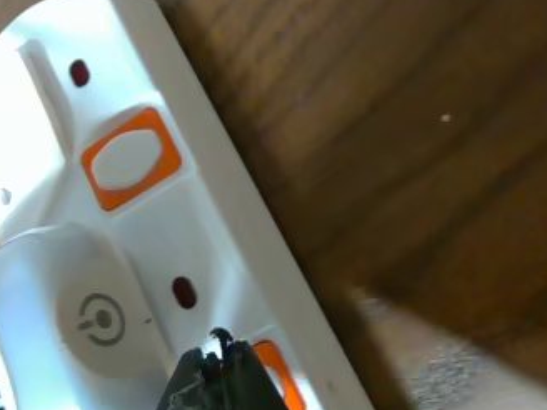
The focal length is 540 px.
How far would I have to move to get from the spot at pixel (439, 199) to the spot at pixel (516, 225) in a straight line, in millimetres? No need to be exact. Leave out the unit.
13
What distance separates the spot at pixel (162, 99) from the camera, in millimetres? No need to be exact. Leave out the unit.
114
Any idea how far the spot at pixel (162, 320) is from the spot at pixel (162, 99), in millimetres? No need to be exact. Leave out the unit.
47
